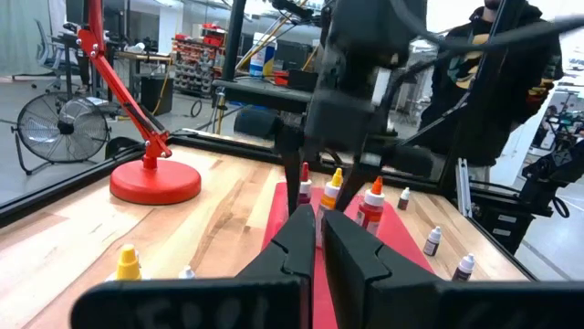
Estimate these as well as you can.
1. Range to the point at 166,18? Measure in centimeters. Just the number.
446.6
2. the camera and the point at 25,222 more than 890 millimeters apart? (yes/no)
no
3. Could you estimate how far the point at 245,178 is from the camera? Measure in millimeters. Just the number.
622
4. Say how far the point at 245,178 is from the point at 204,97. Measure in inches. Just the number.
158.4
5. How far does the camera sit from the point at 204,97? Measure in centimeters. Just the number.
431.4
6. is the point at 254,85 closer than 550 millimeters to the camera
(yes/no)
no
